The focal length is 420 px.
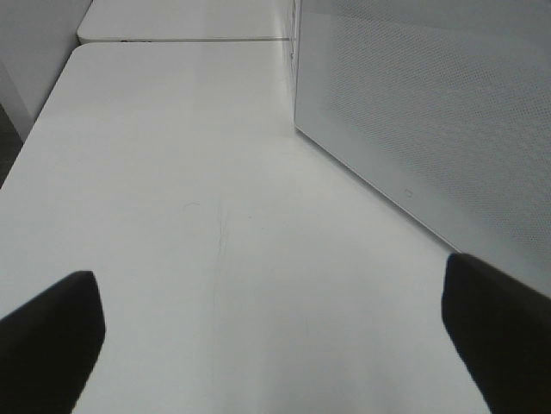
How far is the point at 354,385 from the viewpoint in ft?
1.116

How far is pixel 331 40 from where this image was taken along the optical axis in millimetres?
417

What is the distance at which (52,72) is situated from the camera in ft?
2.068

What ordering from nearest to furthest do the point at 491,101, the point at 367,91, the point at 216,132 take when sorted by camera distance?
the point at 491,101, the point at 367,91, the point at 216,132

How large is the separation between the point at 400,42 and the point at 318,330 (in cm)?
25.3

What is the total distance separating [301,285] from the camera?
403mm

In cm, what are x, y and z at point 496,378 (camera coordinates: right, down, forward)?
(5.1, 4.4, 9.9)

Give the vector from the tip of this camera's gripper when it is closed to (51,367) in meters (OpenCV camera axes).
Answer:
(-0.050, 0.008, -0.025)

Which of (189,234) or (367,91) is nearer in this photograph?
(367,91)

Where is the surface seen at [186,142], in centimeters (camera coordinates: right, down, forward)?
(-11.1, -5.8, 54.1)

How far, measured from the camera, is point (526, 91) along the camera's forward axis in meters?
0.289

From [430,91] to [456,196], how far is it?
0.323ft

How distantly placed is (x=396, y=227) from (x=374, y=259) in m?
0.050

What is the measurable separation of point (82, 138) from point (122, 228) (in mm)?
168

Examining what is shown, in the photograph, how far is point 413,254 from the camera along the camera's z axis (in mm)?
428

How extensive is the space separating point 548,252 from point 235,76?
18.36 inches

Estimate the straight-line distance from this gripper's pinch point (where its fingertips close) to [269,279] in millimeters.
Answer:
292

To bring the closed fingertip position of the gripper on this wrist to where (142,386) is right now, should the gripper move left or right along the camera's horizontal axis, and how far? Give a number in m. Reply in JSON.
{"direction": "left", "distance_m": 0.104}

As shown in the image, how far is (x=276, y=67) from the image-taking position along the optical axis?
0.660 m

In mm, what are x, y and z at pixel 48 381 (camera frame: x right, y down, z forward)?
(-50, 43, 95)

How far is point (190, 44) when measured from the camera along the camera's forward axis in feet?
2.319

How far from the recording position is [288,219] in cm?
45.7

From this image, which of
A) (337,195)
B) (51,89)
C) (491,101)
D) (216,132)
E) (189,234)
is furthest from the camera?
(51,89)

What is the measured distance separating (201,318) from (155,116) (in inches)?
12.06

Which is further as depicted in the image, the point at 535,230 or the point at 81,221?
the point at 81,221

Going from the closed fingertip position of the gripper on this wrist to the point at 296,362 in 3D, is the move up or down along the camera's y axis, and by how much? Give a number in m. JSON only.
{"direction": "down", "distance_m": 0.112}

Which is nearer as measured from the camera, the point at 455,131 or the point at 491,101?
the point at 491,101
